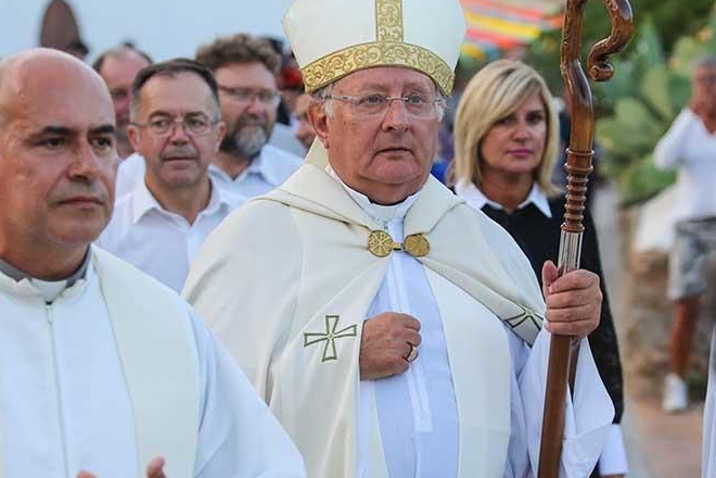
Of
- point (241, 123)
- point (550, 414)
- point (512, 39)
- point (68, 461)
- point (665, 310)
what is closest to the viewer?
point (68, 461)

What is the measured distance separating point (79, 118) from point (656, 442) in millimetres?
7849

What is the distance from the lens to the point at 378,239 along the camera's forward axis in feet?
14.7

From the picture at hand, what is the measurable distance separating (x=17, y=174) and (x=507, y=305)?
1.56 meters

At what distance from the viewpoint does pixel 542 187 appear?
5.84 m

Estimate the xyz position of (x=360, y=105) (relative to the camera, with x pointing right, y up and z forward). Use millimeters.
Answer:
(8, 358, 4530)

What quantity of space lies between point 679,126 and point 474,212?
7.22 meters

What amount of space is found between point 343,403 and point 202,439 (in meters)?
0.63

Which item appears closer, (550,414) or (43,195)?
(43,195)

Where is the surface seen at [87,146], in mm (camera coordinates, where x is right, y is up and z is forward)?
(-561, 192, 3504)

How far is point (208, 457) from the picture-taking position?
12.1 feet

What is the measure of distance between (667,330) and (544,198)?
23.6 ft

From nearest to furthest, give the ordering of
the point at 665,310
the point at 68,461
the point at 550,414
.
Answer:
the point at 68,461 < the point at 550,414 < the point at 665,310

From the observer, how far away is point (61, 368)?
11.5 feet

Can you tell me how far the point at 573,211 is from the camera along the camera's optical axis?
433 centimetres

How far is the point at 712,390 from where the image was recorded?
4.18 metres

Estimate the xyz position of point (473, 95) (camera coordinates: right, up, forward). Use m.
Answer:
(0.41, 0.51, 5.94)

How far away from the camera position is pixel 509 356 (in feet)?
14.6

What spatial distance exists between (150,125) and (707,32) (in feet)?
36.8

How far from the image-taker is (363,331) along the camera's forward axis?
4.28 meters

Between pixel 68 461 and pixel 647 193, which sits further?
pixel 647 193

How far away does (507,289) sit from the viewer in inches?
179
